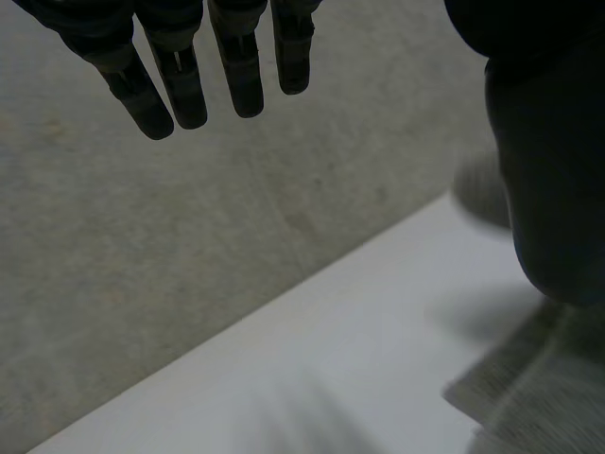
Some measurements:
how far away is pixel (99, 375) from the camera in this shot
(Unit: m) Just the number.
Answer: 0.59
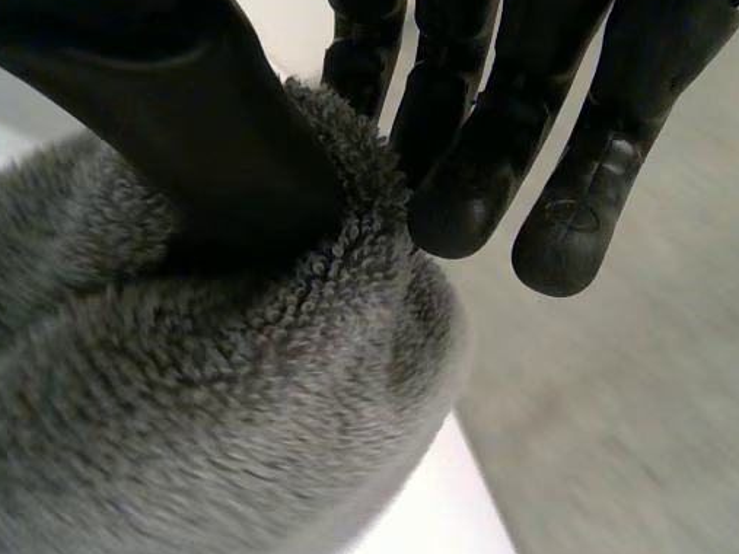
how far away is pixel (615, 489) from the camera in this shot
(Unit: m) Just the number.
Answer: 0.59
